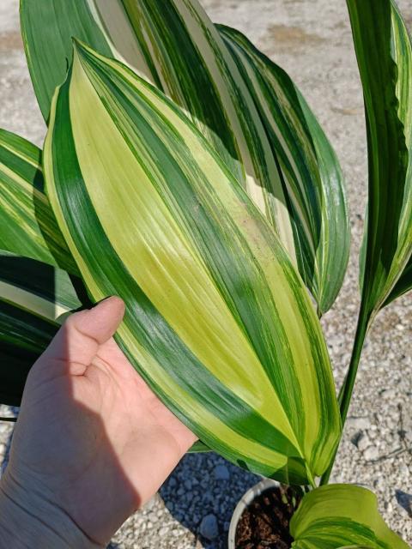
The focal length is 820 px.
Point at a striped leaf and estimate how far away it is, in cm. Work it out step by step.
Pixel: (191, 273)
Opposite edges: (75, 57), (312, 482)
Size in the image = sqrt((312 - 75)**2 + (482 - 57)**2) = 487 px
True size ~ 29.3 cm
Depth = focal length * true size / size in the image = 820 * 29.3 / 487 = 49.3 cm
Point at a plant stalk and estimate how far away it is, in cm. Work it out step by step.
Pixel: (350, 380)
Opposite edges: (323, 485), (364, 311)
Size in the image = sqrt((364 - 323)**2 + (485 - 311)**2) = 179 px
True size ~ 12.4 cm
Depth = focal length * true size / size in the image = 820 * 12.4 / 179 = 56.8 cm
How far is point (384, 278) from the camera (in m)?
0.511
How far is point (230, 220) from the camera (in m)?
0.488
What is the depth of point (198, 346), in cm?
49.8
